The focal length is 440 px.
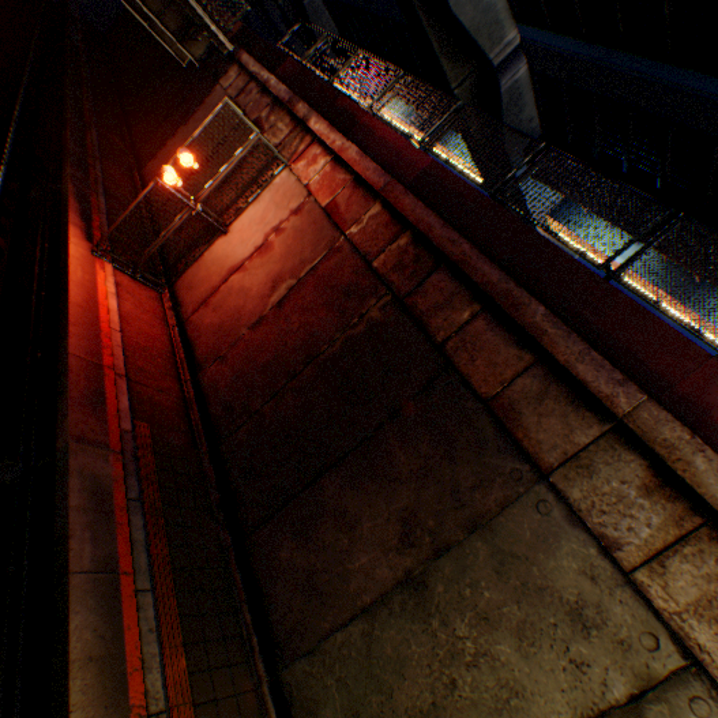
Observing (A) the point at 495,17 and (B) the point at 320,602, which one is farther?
(A) the point at 495,17

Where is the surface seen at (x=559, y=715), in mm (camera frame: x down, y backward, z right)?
(3557, -4410, 1998)

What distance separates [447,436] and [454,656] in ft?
8.44

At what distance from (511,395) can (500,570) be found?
213 cm

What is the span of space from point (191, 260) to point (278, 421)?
20.9 ft

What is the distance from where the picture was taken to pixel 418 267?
7549 millimetres

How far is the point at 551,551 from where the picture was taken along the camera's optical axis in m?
4.95

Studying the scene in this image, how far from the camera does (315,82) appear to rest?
12.7 meters

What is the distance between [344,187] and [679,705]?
374 inches

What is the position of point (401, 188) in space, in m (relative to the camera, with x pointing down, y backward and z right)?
(-3.28, -8.32, 0.81)

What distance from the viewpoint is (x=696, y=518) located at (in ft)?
14.3

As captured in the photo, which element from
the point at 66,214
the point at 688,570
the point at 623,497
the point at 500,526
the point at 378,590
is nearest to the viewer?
the point at 688,570

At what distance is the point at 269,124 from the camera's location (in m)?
12.8

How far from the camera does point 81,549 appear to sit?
5492 mm

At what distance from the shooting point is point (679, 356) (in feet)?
16.8

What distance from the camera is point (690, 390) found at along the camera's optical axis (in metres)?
4.95

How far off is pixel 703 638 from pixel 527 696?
1786mm

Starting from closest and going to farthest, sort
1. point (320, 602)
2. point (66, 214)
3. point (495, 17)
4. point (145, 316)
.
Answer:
point (320, 602) → point (145, 316) → point (66, 214) → point (495, 17)

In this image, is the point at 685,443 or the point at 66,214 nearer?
the point at 685,443

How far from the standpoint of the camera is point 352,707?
5.49m

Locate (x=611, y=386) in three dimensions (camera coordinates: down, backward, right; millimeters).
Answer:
(310, -5065, 2921)

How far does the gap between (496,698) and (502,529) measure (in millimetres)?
1697

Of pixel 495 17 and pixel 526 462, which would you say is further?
pixel 495 17
